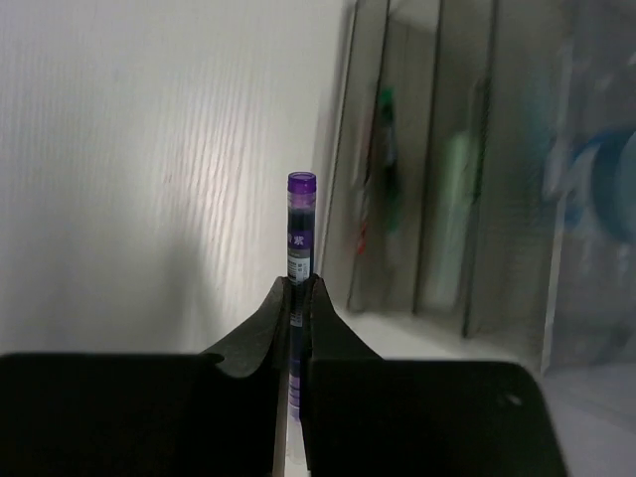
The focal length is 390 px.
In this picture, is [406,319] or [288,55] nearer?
[288,55]

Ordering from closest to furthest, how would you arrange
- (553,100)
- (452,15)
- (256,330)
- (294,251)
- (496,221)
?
(256,330) < (294,251) < (553,100) < (496,221) < (452,15)

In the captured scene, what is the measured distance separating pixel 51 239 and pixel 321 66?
22.3cm

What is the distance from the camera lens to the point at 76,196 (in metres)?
0.24

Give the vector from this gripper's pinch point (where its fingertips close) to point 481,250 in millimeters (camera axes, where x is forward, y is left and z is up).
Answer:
(70, -99, 13)

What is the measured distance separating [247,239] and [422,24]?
0.758ft

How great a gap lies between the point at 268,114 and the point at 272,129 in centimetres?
1.1

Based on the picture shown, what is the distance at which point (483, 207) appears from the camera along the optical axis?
0.720 feet

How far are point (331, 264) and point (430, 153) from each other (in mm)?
112

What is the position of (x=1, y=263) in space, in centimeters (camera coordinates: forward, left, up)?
(22.5, 18.5, -1.1)

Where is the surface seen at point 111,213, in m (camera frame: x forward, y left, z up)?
(0.247, 0.132, 0.020)

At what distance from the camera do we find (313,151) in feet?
0.99

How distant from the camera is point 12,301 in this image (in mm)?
228

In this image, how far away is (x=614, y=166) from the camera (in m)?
0.19

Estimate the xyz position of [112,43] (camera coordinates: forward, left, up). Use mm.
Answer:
(241, 129, 126)

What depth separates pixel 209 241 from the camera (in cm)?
27.3

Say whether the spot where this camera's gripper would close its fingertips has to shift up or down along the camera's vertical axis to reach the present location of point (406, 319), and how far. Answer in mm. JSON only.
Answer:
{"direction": "down", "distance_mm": 51}

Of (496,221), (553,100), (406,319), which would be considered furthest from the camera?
(406,319)

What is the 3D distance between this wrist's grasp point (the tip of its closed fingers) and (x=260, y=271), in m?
0.14

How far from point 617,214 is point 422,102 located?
184mm

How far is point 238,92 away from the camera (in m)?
0.28

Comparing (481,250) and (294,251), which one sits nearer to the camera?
(294,251)

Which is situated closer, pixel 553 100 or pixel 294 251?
pixel 294 251

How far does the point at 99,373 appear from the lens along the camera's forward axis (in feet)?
0.11

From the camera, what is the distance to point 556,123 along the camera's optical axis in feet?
0.60

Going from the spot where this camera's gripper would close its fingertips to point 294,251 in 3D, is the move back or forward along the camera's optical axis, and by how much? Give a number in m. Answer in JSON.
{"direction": "back", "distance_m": 0.018}

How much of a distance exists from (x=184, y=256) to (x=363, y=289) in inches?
5.65
